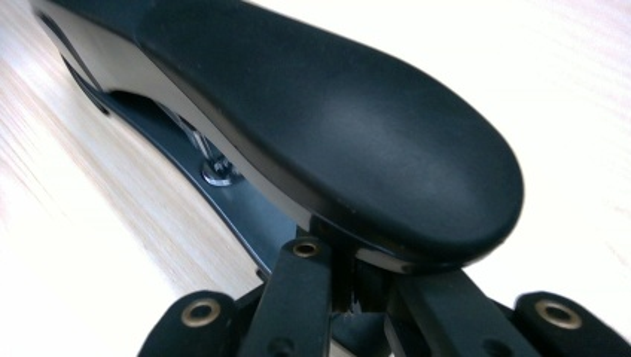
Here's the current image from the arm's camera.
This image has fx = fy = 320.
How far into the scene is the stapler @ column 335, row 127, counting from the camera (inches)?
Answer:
2.8 in.
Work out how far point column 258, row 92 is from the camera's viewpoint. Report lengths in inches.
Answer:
3.0 in.
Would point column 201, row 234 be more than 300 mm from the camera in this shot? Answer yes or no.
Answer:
No.
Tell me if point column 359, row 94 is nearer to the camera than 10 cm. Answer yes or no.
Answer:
Yes.
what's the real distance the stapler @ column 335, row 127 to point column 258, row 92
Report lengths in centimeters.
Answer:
2.0 cm.
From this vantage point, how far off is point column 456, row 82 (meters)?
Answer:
0.203 m.
